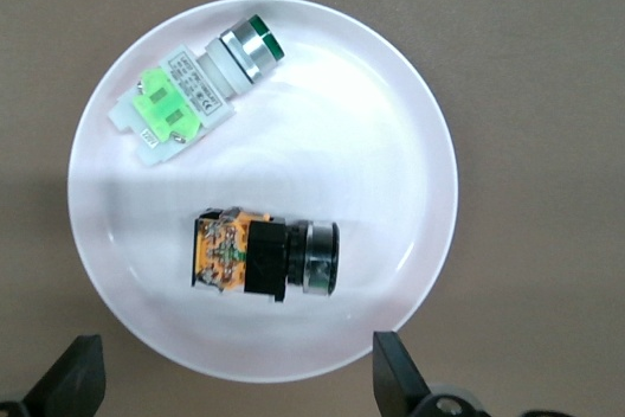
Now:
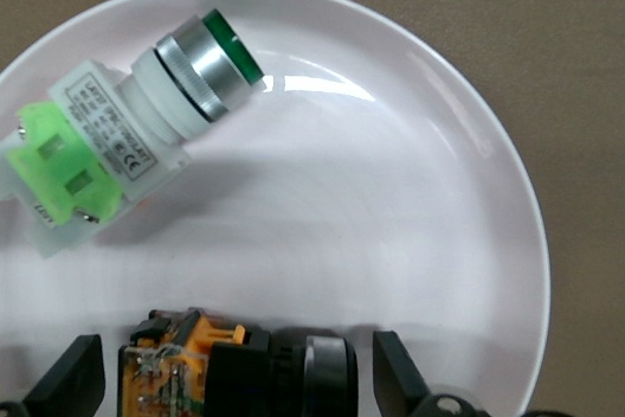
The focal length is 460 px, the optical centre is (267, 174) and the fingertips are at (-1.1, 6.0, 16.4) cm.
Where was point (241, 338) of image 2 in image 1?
[268, 218]
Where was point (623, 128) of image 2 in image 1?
[510, 93]
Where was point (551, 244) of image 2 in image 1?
[459, 170]
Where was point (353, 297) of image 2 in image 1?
[337, 200]
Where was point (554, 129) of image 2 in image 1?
[467, 94]
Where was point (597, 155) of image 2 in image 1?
[493, 111]
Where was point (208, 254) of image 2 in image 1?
[246, 170]
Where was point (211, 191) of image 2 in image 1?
[248, 129]
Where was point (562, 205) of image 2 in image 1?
[470, 145]
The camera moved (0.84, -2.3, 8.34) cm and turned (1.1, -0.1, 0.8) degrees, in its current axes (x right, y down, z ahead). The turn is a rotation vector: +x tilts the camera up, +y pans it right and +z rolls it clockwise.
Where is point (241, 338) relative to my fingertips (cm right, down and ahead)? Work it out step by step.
Same point in image 1: (268, 218)
Lens distortion: small
Corrected for the turn = (268, 218) rotated by (-1.1, 0.1, -0.8) degrees = (269, 227)
Disparity in y = 227 - 338 = -111 px
Pixels from centre = 227 - 174 = 53 px
Depth = (focal length * move down - pixels from centre * move ahead) / disparity = (460 * (-2.3) - 53 * 8.34) / (-111) = (-1058 - 442.02) / (-111) = -1500.02 / (-111) = 13.5 cm
Right of the camera = (x - centre x) * depth / focal length = (241 - 267) * 13.5 / 460 = -0.8 cm
Down from the camera = (y - centre y) * depth / focal length = (338 - 174) * 13.5 / 460 = 4.8 cm
From the fingertips = (right, down, depth) - fingertips = (-0.8, 4.8, 13.5) - (-1.1, 6.0, 16.4) = (0.3, -1.2, -2.9) cm
If I closed now, would that point be between the fingertips? maybe
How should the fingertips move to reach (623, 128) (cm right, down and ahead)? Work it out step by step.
Same point in image 1: (510, 93)
Lens distortion: small
Corrected for the turn = (510, 93) rotated by (-1.1, 0.1, -0.8) degrees = (509, 99)
Disparity in x = 509 - 623 = -114 px
Pixels from centre = 509 - 267 = 242 px
Depth = (focal length * move right - pixels from centre * move ahead) / disparity = (460 * 0.84 - 242 * 8.34) / (-114) = (386.4 - 2018.28) / (-114) = -1631.88 / (-114) = 14.3 cm
Right of the camera ≈ 11.2 cm
Down from the camera ≈ -1.5 cm
From the fingertips = (right, down, depth) - fingertips = (11.2, -1.5, 14.3) - (-1.1, 6.0, 16.4) = (12.3, -7.5, -2.1) cm
If I closed now, would that point be between the fingertips? no
